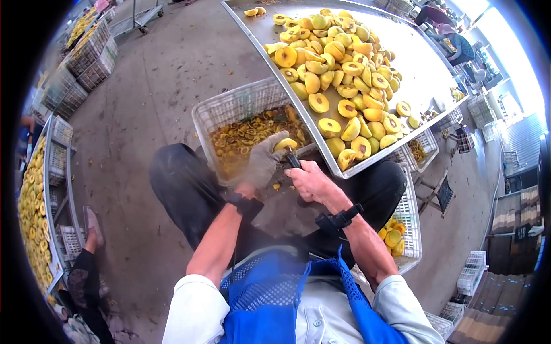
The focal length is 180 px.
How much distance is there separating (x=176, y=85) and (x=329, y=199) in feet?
3.77

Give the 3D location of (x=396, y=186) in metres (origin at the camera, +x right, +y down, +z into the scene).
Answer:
(0.311, 0.025, 0.412)

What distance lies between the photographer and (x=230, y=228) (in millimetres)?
348

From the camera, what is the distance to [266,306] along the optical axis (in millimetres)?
199

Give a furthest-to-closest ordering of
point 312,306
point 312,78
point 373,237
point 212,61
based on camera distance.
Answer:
point 212,61 → point 312,78 → point 373,237 → point 312,306

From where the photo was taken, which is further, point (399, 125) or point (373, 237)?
point (399, 125)

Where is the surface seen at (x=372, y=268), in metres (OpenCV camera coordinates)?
(0.197, 0.204, 0.315)

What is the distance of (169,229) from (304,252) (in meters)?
0.70

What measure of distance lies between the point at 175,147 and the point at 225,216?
0.630ft

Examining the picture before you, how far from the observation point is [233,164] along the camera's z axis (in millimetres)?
777

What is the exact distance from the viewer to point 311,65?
0.46 m

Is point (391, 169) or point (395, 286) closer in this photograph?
point (395, 286)

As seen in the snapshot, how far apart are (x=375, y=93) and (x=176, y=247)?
3.517 feet

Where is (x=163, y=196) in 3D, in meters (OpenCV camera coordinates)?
(-0.262, 0.042, 0.319)

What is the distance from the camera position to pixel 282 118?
909 millimetres

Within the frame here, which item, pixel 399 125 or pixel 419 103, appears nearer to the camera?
pixel 399 125

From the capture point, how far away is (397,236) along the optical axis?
2.337 ft

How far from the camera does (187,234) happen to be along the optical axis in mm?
339

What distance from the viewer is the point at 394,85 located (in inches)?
22.69

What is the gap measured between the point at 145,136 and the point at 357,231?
1.13m

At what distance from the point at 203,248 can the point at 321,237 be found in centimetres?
31.9

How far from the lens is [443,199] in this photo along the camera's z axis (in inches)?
30.10

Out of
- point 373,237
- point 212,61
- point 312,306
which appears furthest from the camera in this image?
point 212,61
